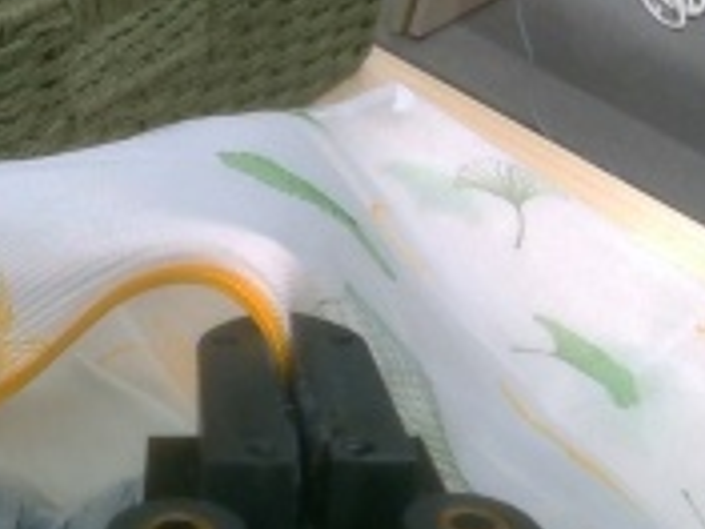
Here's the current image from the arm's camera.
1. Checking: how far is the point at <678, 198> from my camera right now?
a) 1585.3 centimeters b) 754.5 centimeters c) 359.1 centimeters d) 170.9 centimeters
d
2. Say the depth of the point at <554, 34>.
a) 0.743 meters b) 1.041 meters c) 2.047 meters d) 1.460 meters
c
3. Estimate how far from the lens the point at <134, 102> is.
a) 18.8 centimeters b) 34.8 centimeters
b
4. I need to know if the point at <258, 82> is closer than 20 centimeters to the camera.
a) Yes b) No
b
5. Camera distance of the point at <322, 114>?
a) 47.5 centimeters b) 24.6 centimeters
a
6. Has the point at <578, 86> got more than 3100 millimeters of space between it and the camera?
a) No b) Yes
a
